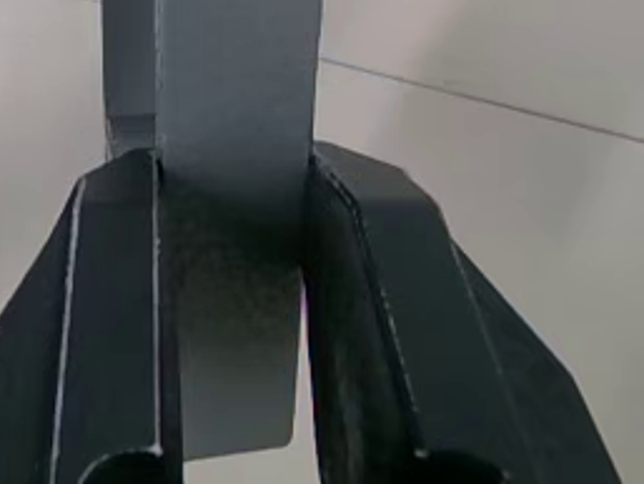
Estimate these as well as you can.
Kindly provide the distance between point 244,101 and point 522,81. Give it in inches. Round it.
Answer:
8 in
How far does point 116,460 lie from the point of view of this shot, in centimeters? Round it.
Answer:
6 cm
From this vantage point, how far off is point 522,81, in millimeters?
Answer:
278 mm
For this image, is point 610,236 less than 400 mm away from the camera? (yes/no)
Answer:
yes
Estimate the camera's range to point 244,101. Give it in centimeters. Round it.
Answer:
9 cm
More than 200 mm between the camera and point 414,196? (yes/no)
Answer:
no
